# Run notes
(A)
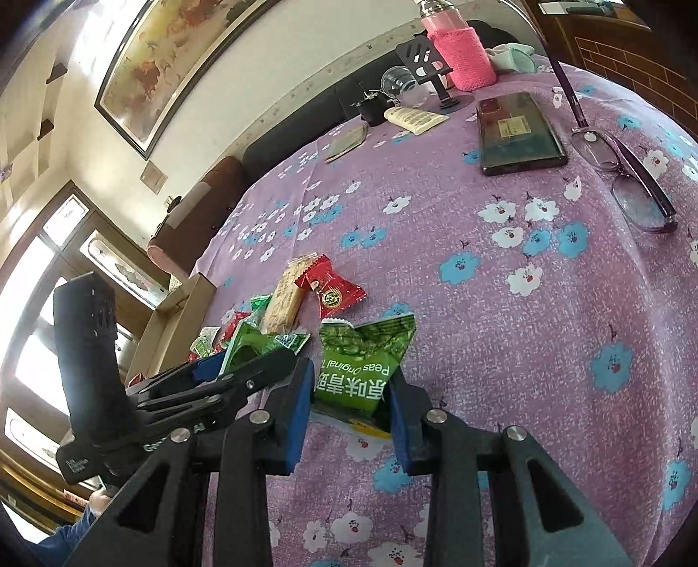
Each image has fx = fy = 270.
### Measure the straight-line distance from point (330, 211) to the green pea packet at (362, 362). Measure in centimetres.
23.1 centimeters

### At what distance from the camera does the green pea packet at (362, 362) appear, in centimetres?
10.7 centimeters

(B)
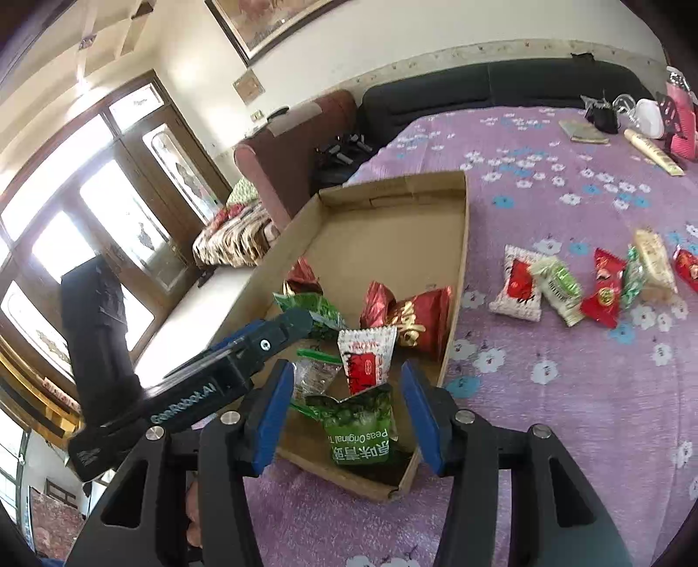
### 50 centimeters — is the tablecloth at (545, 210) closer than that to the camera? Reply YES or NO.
YES

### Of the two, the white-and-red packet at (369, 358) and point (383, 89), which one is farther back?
point (383, 89)

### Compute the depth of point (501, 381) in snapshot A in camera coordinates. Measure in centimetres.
9.8 centimeters

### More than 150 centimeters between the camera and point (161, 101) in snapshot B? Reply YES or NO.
YES

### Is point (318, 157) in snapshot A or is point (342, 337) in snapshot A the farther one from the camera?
point (318, 157) in snapshot A

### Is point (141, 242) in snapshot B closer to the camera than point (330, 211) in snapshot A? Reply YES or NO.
NO

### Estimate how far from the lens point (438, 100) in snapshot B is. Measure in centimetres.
115.3 centimeters

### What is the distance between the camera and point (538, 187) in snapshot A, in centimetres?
14.1 centimeters

